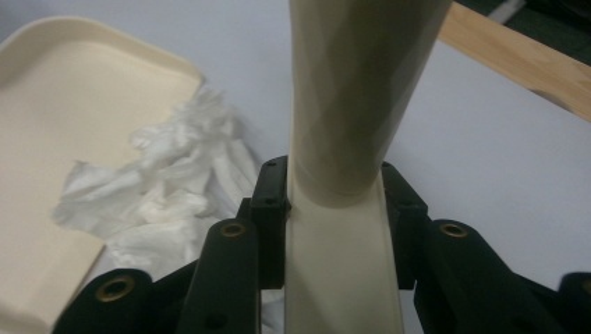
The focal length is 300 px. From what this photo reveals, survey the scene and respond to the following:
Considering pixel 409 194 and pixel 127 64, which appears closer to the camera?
pixel 409 194

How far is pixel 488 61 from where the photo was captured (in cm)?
27.6

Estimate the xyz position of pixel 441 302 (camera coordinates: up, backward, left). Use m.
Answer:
(-0.028, -0.061, -0.029)

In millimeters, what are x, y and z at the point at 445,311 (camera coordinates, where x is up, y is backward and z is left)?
(-28, -59, -29)

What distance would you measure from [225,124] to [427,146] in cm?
13.3

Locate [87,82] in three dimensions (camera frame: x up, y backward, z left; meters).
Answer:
(0.061, -0.218, 0.151)

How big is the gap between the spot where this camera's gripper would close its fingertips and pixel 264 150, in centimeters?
9.0

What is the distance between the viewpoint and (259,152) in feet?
0.641

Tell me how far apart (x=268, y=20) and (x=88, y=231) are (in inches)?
8.32

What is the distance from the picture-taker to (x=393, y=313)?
0.218 feet

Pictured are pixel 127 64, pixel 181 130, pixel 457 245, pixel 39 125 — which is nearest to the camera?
pixel 457 245

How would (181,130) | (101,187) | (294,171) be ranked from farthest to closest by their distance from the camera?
(181,130)
(101,187)
(294,171)

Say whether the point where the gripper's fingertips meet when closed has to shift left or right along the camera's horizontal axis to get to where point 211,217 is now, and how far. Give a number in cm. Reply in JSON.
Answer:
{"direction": "left", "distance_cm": 5.3}

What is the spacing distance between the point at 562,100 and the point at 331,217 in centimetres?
28.8

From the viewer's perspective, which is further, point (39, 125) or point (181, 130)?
point (39, 125)

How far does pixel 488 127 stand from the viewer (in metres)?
0.214

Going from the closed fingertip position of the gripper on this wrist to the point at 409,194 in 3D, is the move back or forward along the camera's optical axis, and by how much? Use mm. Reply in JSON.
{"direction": "back", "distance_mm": 28}

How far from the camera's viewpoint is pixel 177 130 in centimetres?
15.8

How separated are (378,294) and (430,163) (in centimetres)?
14.9

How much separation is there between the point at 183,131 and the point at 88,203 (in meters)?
0.054

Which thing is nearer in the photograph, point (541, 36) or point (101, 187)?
point (101, 187)

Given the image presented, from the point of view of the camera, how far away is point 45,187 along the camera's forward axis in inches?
7.00

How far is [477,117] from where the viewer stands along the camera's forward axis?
0.217 metres

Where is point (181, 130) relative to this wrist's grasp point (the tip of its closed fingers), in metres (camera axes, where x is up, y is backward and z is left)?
(0.026, -0.046, 0.068)

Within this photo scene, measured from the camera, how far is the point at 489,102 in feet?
0.740

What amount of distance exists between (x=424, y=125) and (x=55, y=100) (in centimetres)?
25.8

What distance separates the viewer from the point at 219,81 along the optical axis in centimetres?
22.4
